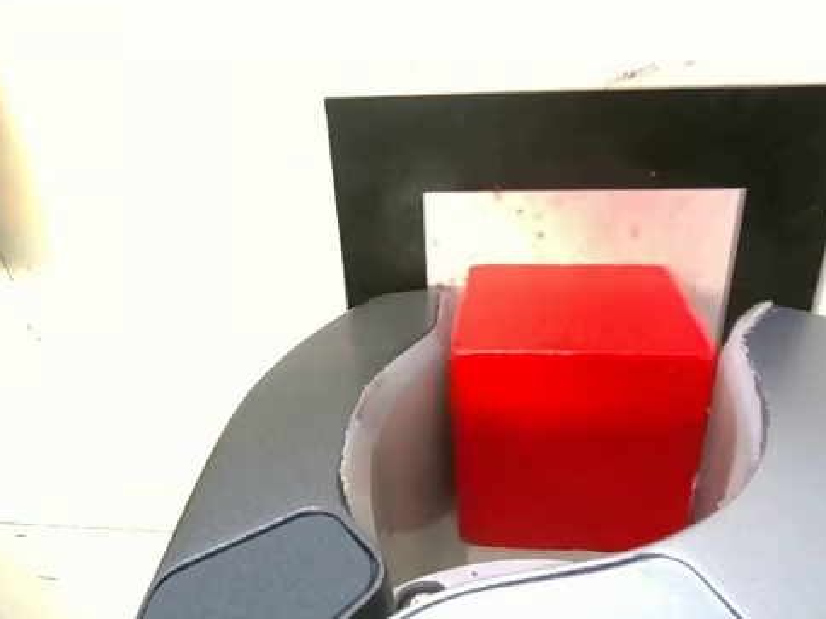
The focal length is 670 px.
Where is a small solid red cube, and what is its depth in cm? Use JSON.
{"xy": [581, 389], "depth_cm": 10.1}
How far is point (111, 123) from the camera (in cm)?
13.2
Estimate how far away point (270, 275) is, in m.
0.144
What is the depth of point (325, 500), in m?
0.076
